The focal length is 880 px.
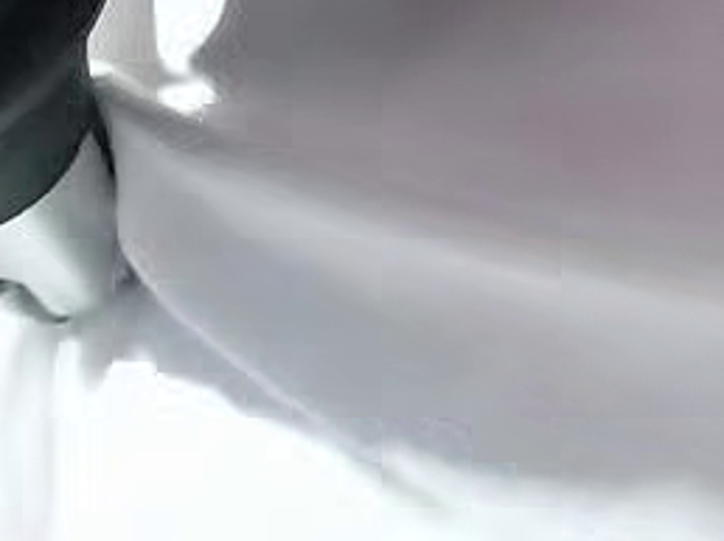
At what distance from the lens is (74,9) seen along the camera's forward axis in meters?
0.060

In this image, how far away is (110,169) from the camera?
0.267ft

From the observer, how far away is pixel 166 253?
3.18 inches

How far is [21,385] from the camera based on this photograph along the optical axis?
0.091 m
